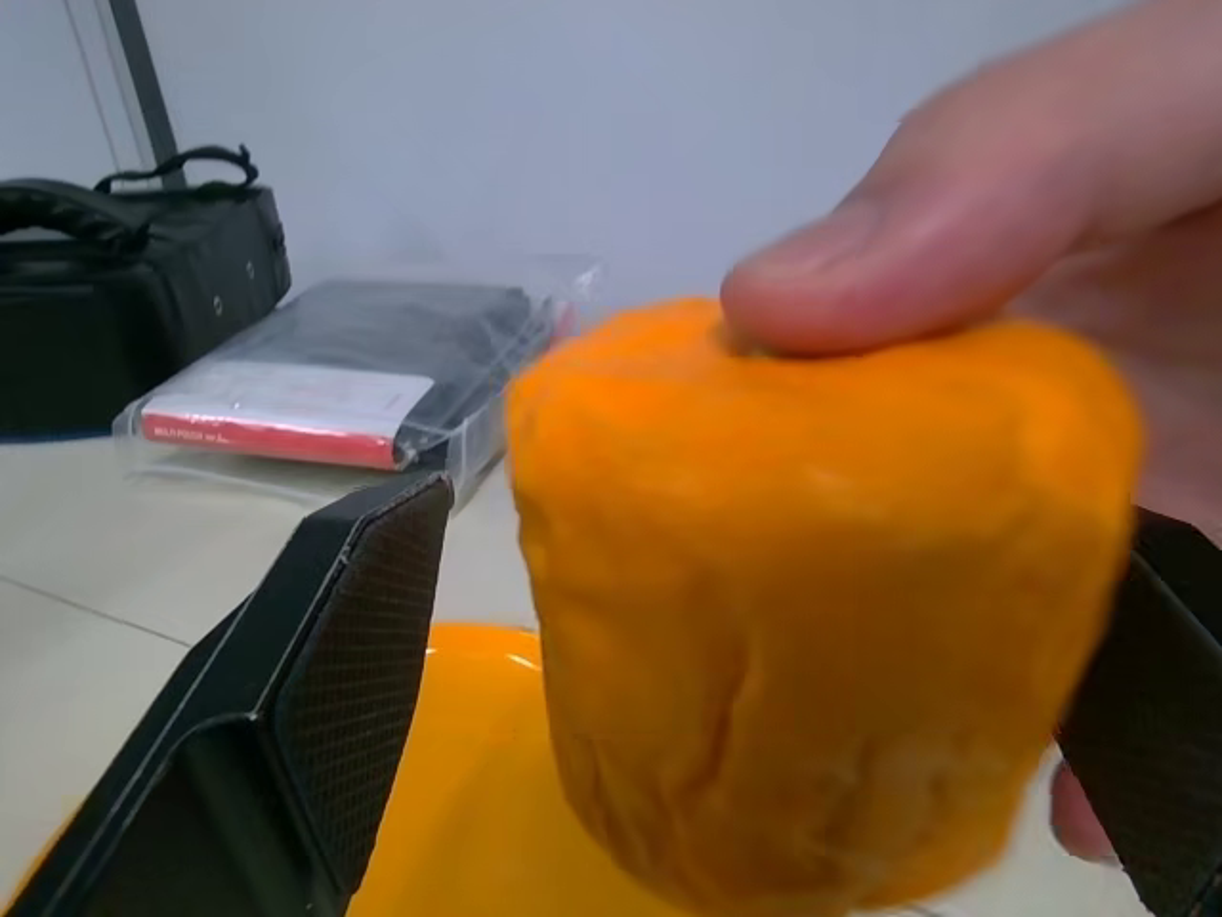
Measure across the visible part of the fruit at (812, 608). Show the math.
Physical size ≈ 5.4 cm
Edges: (537, 608), (1110, 608)
Size in pixels = 1110 - 537 = 573 px
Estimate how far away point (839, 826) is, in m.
0.074
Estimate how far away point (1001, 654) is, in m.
0.065
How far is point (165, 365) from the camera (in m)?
0.506
